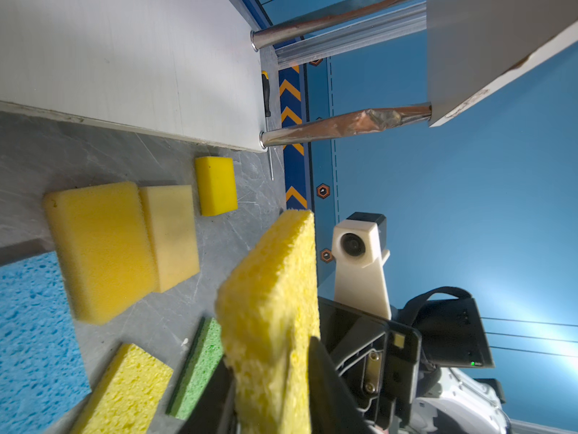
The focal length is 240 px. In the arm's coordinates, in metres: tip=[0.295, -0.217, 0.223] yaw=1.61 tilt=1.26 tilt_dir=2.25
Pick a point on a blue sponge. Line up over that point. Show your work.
Blue sponge: pixel (12, 380)
Where the gripper would land: (272, 353)
Gap right in the image ≈ 0.009 m (as if seen from straight overhead; perspective puts the point's pixel left of the landing spot)
Gap up in the image ≈ -0.044 m
Image right, in the arm's axes = (cos(yaw), sin(yaw)) = (cos(1.61), sin(1.61)) = (-0.039, 0.999)
Image up, in the arm's axes = (-sin(yaw), cos(yaw)) = (-0.999, -0.039)
Move = gap right * image right + gap up * image up = 0.009 * (-0.039, 0.999) + (-0.044) * (-0.999, -0.039) = (0.044, 0.011) m
Target = tip + move = (0.295, -0.217) + (0.044, 0.011) = (0.339, -0.206) m
Length of the move = sqrt(0.044^2 + 0.011^2) = 0.045 m
Lined up before moving (within 0.02 m)? 0.045 >= 0.02, so no
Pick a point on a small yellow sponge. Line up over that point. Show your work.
Small yellow sponge: pixel (120, 407)
Where the gripper would land: (272, 353)
Gap right in the image ≈ 0.093 m (as if seen from straight overhead; perspective puts the point's pixel left of the landing spot)
Gap up in the image ≈ -0.104 m
Image right, in the arm's axes = (cos(yaw), sin(yaw)) = (cos(1.61), sin(1.61)) = (-0.039, 0.999)
Image up, in the arm's axes = (-sin(yaw), cos(yaw)) = (-0.999, -0.039)
Move = gap right * image right + gap up * image up = 0.093 * (-0.039, 0.999) + (-0.104) * (-0.999, -0.039) = (0.100, 0.097) m
Target = tip + move = (0.295, -0.217) + (0.100, 0.097) = (0.395, -0.120) m
Length of the move = sqrt(0.100^2 + 0.097^2) = 0.139 m
Lined up before moving (within 0.02 m)? 0.139 >= 0.02, so no
